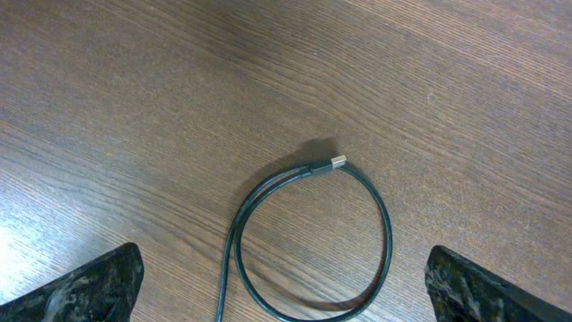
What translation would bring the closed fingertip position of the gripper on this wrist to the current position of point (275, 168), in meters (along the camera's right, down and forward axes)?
(-0.007, -0.027, 0.167)

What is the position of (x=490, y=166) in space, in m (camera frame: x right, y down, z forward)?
(0.186, 0.006, 0.258)

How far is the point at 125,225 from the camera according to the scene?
0.26 metres

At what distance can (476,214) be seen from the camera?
0.25 meters

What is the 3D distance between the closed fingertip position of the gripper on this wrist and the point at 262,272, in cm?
17.1

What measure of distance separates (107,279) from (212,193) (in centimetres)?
18.4

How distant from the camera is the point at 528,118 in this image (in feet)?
0.86

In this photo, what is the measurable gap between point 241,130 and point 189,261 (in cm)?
12.6

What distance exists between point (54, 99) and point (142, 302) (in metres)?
0.21

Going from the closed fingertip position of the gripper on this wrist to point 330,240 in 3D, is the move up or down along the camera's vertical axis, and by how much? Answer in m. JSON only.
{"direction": "down", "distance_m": 0.036}

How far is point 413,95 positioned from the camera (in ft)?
0.87

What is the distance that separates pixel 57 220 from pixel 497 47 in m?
0.44

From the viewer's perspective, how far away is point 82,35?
0.28 metres

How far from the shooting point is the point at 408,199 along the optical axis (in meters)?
0.26

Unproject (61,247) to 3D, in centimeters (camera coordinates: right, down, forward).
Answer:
(-20.0, 7.9, 25.8)

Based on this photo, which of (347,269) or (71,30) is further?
(71,30)

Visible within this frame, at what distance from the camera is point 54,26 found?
28.1 centimetres

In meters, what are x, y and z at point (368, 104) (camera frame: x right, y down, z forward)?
(0.078, -0.051, 0.266)

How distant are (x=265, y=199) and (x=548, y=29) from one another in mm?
308

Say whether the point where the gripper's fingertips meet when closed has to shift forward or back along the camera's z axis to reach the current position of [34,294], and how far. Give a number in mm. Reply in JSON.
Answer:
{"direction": "back", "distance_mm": 31}

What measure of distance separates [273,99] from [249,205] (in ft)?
0.32

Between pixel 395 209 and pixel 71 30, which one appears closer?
pixel 395 209

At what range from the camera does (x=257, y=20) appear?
0.28m

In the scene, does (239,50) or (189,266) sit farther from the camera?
(239,50)

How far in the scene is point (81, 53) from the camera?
277 millimetres
